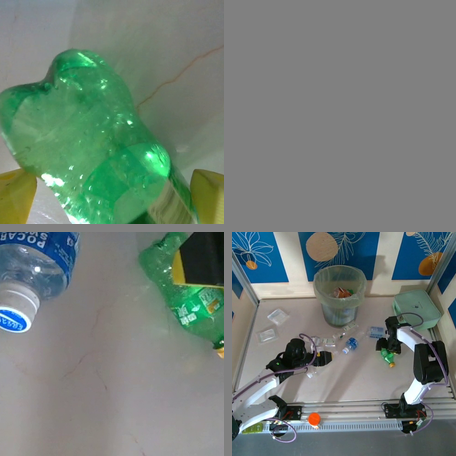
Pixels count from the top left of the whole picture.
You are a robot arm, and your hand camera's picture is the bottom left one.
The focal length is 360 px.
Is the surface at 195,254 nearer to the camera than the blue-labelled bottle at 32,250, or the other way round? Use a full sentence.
Of the blue-labelled bottle at 32,250 and the surface at 195,254, nearest the camera position is the blue-labelled bottle at 32,250.
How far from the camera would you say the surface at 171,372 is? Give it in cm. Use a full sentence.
Relative to the camera, the surface at 171,372 sits at a depth of 39.5 centimetres.
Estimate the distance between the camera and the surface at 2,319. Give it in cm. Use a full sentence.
The distance from the camera to the surface at 2,319 is 25.2 centimetres.
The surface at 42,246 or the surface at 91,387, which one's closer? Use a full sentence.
Looking at the surface at 91,387 and the surface at 42,246, what sits nearer the lens is the surface at 42,246.
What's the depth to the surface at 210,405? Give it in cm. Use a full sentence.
In camera coordinates, the surface at 210,405 has a depth of 42.2 centimetres.
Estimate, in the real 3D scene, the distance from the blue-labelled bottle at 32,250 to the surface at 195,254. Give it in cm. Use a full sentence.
The straight-line distance between the blue-labelled bottle at 32,250 and the surface at 195,254 is 16.0 centimetres.
